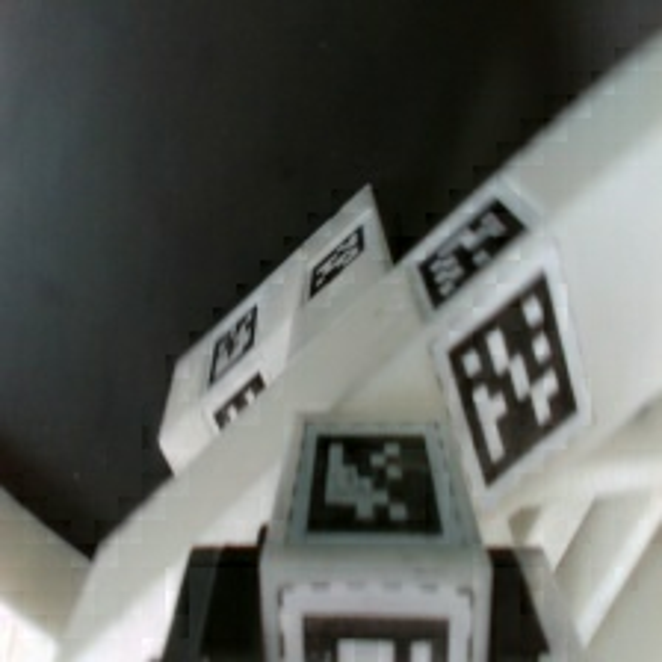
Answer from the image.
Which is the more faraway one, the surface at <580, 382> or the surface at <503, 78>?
the surface at <503, 78>
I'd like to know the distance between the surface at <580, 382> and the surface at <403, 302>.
4.1 centimeters
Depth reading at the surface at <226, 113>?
18.1 centimeters
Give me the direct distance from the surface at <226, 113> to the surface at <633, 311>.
14.0 centimeters
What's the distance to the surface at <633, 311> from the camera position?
10.5 centimeters
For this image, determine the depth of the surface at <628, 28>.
17.2 centimeters
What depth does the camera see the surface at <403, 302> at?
11.2 centimeters
